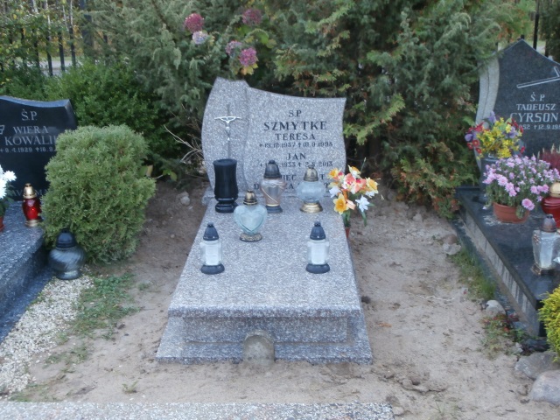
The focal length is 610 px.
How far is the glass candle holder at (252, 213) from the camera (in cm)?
312.8
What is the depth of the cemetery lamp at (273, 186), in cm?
352.9
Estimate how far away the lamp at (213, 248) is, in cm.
278.9
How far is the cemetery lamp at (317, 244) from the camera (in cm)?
281.3
